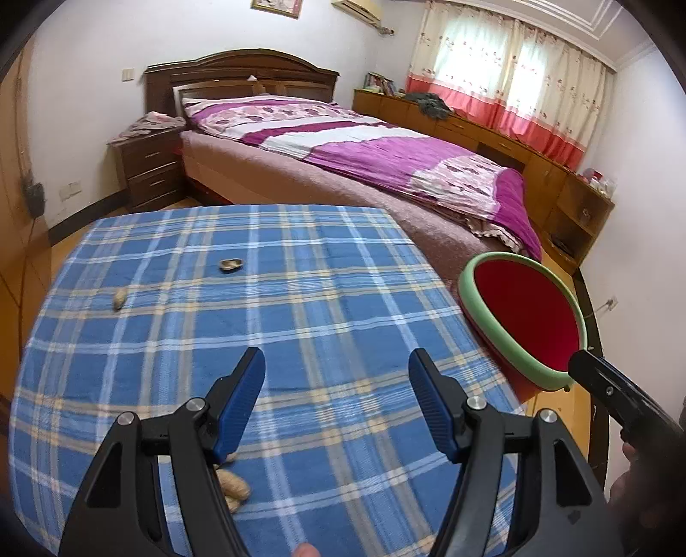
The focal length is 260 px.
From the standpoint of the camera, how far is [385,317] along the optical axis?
28.4cm

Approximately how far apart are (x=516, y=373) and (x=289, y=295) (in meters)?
0.275

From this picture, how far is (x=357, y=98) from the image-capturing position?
2851 millimetres

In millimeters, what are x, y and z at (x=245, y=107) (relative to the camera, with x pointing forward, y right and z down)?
(1441, -651, -1218)

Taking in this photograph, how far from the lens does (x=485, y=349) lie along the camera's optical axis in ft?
0.876

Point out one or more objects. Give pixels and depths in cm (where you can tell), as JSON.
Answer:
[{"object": "dark nightstand", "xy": [149, 167], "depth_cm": 117.5}, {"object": "blue checked tablecloth", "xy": [343, 279], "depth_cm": 31.9}, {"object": "whole peanut", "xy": [233, 489], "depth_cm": 12.4}, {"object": "open shell", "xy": [231, 265], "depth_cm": 30.0}, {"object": "bed", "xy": [364, 145]}]

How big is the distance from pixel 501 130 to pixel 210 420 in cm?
346.7

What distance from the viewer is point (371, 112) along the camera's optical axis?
2.843 metres

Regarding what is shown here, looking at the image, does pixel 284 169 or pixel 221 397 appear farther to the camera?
pixel 284 169

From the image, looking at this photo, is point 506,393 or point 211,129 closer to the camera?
point 506,393

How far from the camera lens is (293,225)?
0.392 metres

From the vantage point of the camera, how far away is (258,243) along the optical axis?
344 mm

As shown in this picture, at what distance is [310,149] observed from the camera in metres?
0.972

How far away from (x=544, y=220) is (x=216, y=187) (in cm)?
286.8

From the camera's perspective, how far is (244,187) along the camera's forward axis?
1.096 metres

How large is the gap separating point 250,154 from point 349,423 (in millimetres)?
1150

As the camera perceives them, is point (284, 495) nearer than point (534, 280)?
Yes

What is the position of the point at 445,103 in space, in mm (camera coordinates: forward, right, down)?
(2561, 1327, -2278)
